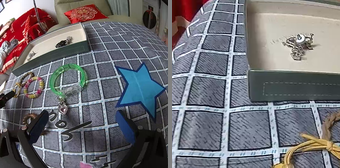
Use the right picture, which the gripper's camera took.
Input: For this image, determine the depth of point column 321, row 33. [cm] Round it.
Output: 27 centimetres
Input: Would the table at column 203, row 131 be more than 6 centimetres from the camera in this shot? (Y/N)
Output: Y
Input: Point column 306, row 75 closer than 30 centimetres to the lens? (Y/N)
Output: Y
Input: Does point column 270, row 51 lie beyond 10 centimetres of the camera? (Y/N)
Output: Y
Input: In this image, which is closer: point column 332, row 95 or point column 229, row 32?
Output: point column 332, row 95
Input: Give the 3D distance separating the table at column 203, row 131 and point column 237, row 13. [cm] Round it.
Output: 24 centimetres
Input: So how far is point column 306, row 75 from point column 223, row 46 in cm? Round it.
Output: 13 centimetres
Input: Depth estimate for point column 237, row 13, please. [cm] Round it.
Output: 32 centimetres
